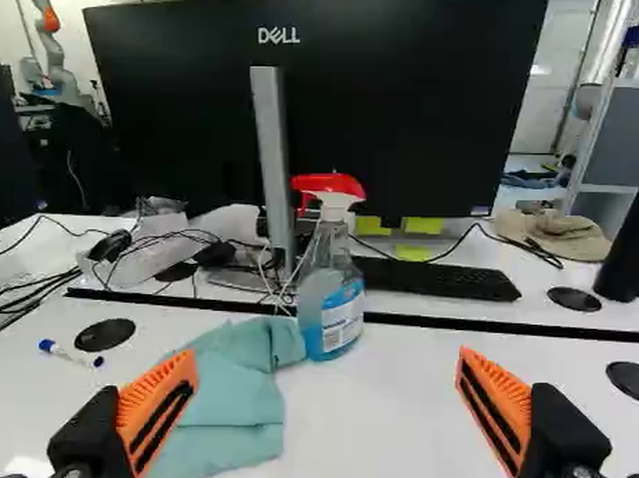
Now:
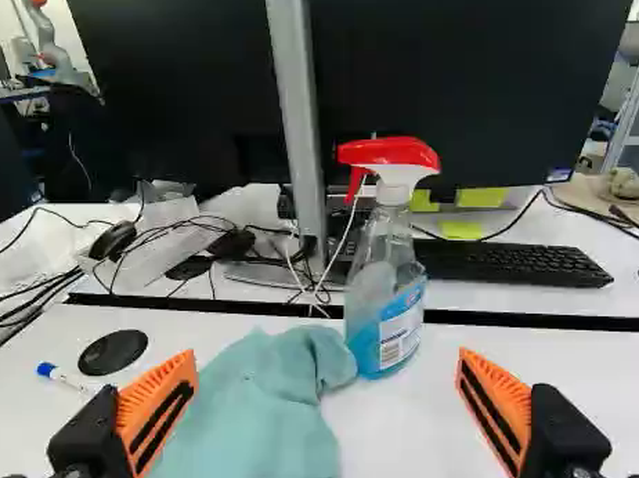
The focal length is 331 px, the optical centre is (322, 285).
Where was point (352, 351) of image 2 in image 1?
[302, 338]
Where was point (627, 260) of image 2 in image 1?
[540, 282]
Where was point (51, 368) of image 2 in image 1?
[52, 343]
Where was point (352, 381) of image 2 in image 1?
[300, 361]
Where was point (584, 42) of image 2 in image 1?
[490, 111]
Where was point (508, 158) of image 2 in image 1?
[439, 195]
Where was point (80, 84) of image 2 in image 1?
[83, 106]
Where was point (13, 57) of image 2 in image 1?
[19, 76]
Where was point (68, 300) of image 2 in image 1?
[67, 294]
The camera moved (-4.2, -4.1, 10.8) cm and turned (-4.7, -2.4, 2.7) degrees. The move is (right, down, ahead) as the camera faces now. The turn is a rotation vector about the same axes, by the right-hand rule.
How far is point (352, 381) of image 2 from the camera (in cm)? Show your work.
Match in image 1: (300, 361)
Lens distortion: small
With the camera's turn undone = (300, 361) rotated by (4.7, 2.4, -2.7) degrees = (317, 333)
Shift in y = 333 - 381 = -48 px
Pixels from centre = 333 - 285 = 48 px
Depth = (focal length * move down - pixels from centre * move ahead) / shift = (331 * (-4.1) - 48 * 10.8) / (-48) = (-1357.1 - 518.4) / (-48) = -1875.5 / (-48) = 39.1 cm
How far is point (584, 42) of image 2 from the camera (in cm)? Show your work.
Match in image 1: (490, 111)
Lens distortion: too large to triangulate
Depth by eye: about 41.0 cm
